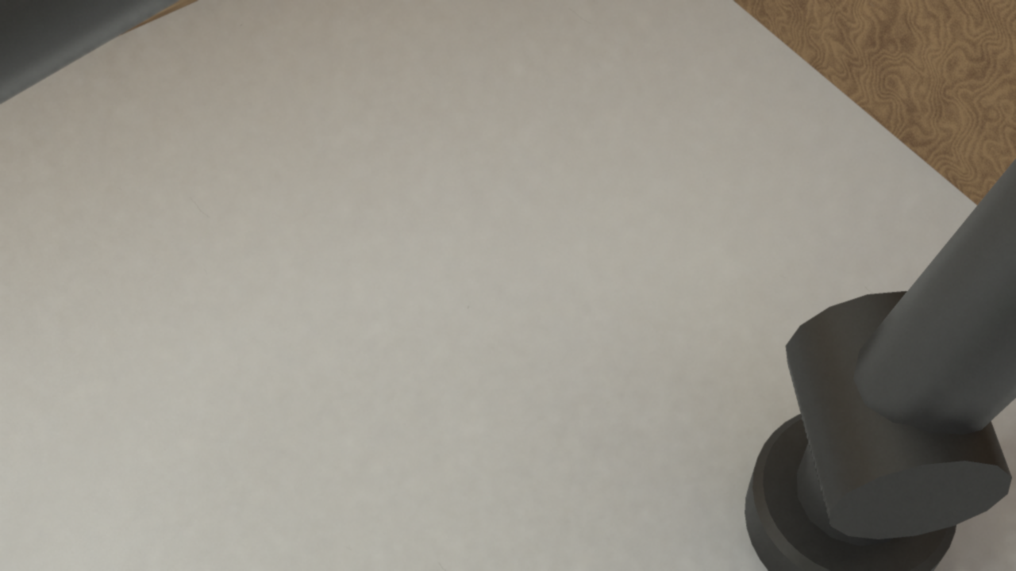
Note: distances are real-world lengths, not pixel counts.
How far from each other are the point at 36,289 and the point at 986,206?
488 millimetres

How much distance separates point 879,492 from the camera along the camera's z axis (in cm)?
43.2

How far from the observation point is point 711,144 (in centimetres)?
68.2

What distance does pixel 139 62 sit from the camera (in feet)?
2.418

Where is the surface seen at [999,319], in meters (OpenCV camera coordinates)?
(0.155, 0.011, 0.372)

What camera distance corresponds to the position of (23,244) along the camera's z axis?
65.7cm

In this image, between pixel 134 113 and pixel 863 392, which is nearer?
pixel 863 392

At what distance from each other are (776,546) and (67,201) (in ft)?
1.427

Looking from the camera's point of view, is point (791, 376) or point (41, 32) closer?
point (41, 32)

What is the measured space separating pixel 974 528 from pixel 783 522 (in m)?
0.101

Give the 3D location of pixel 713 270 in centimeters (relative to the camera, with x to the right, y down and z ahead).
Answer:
(11.0, -0.8, 63.1)

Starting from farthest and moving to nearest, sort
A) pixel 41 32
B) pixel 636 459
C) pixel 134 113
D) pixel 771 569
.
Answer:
1. pixel 134 113
2. pixel 636 459
3. pixel 771 569
4. pixel 41 32

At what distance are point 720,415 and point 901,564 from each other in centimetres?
11.6

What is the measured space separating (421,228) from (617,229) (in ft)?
0.356

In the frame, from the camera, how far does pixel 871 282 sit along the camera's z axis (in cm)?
62.4

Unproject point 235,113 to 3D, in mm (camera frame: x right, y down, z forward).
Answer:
(-164, -104, 709)

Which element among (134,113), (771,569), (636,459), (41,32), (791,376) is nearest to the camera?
(41,32)

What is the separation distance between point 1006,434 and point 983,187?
0.472 feet

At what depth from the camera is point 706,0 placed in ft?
2.468

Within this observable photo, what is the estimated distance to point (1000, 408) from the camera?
413 mm

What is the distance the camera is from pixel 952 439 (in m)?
0.420

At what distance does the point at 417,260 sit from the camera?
0.642 m

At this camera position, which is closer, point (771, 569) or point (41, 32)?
point (41, 32)
